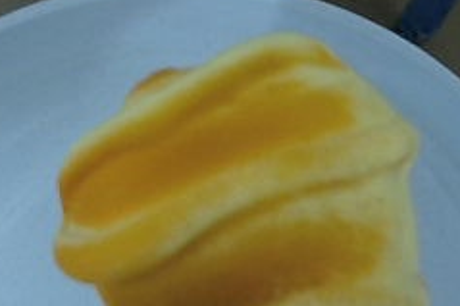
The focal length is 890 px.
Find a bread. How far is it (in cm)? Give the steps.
Position in the image: (241, 233)
Opposite edges: (100, 293), (419, 277)
Apparent size = √((419 − 100)² + (293 − 277)²) = 319 px
True size ≈ 4.9 cm
Depth = focal length × true size ÷ apparent size = 890 × 4.9 ÷ 319 = 13.7 cm
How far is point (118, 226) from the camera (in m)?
0.14
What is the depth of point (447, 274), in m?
0.23
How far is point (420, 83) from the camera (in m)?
0.21
